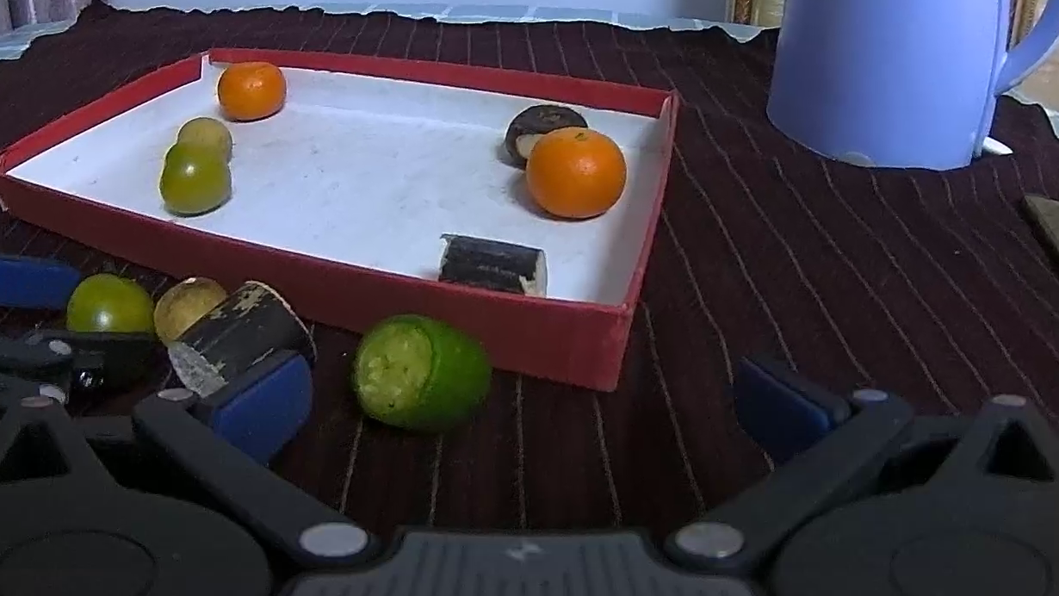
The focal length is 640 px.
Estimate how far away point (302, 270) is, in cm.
19.4
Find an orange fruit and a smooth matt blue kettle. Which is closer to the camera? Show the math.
Orange fruit: pixel (575, 171), depth ~ 26.4 cm
Smooth matt blue kettle: pixel (895, 63), depth ~ 31.2 cm
Compare the depths: 26.4 < 31.2
Closer to the camera: orange fruit
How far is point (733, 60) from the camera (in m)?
0.509
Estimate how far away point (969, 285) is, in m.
0.231
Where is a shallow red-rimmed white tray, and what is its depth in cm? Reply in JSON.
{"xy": [379, 156], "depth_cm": 33.0}
